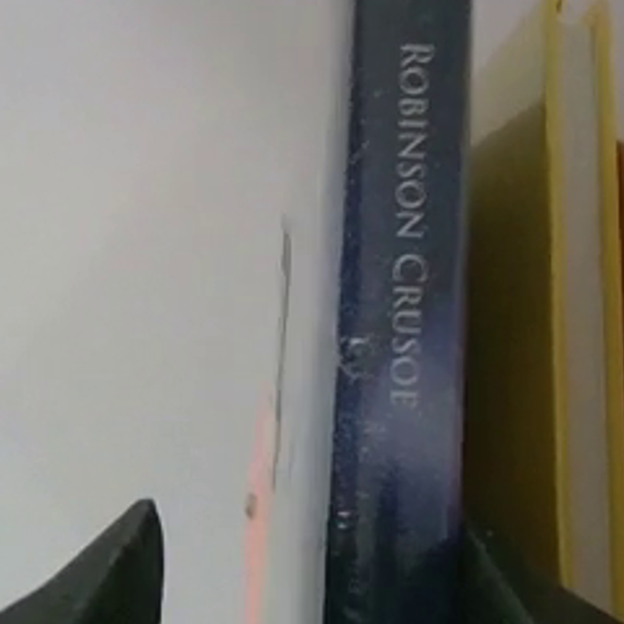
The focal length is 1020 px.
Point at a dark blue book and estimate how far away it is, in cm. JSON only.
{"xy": [401, 425], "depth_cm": 12.4}
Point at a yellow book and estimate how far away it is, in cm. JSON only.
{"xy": [544, 471], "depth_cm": 15.8}
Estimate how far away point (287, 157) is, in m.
0.494
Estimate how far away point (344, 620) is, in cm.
12.1
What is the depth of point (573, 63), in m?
0.174
